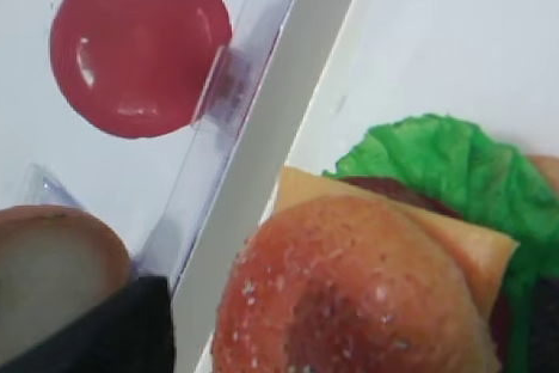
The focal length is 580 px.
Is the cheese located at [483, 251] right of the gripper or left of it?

Pretty sure it's right.

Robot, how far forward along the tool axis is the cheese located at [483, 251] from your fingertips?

2.3 cm in the pointing direction.

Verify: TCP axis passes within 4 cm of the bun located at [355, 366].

yep

